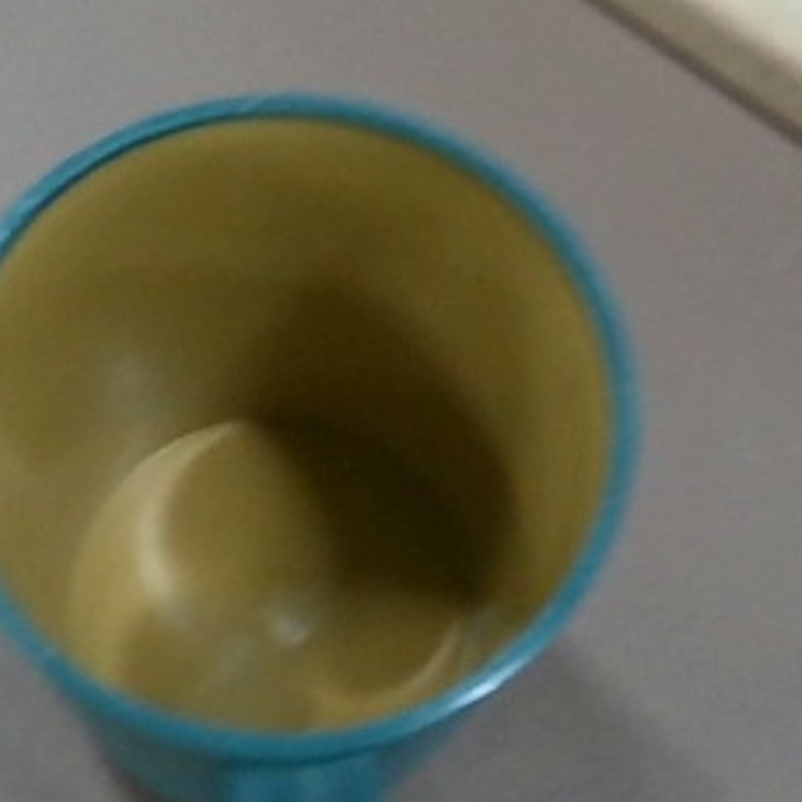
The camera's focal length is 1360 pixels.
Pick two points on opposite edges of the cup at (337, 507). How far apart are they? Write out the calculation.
True span ≈ 7.6 cm
Edge pixels: (58, 686), (619, 329)
Span in the image = sqrt((619 - 58)^2 + (686 - 329)^2) = 665 px
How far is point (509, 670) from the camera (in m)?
0.143
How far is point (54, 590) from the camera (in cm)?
22.6
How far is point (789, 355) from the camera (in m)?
0.268
